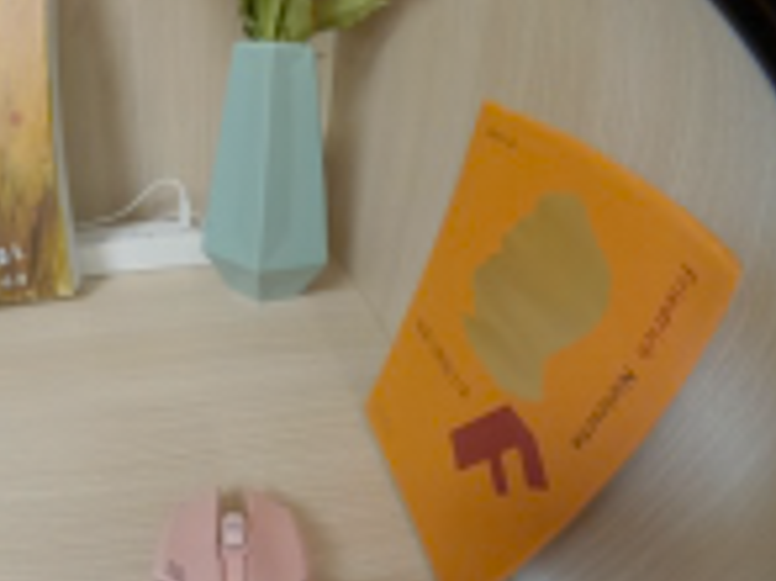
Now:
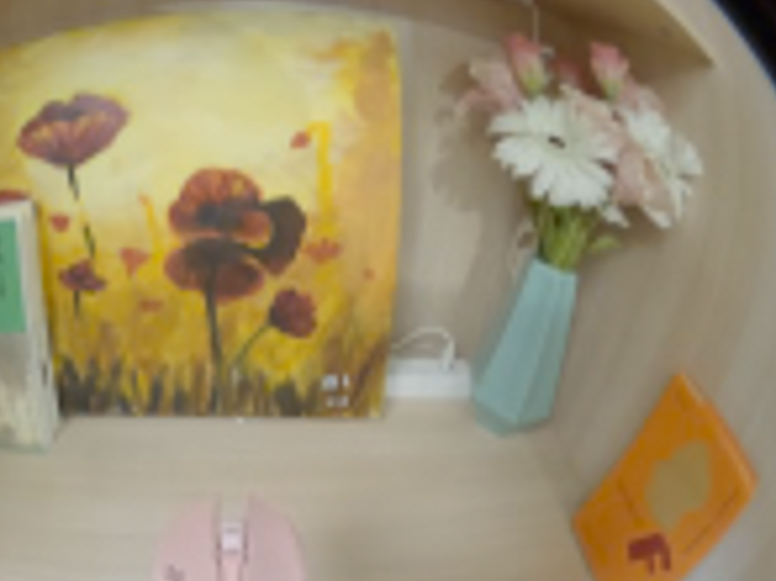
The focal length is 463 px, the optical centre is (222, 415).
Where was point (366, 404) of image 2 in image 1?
[49, 277]
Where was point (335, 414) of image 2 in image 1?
[17, 297]
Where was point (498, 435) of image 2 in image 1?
[255, 299]
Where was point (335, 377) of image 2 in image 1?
[3, 250]
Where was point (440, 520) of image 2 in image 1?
[114, 411]
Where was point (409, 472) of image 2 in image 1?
[92, 353]
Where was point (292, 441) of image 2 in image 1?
out of view
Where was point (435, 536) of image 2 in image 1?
[97, 433]
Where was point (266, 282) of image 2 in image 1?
out of view
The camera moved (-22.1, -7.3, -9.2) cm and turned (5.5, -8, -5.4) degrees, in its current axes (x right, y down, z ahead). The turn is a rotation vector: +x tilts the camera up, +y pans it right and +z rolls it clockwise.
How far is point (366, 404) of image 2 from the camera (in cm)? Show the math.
Match in image 1: (49, 277)
Lens distortion: too large to triangulate
Estimated depth ≈ 45.0 cm
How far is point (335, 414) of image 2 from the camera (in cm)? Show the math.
Match in image 1: (17, 297)
Lens distortion: too large to triangulate
Estimated depth ≈ 45.8 cm
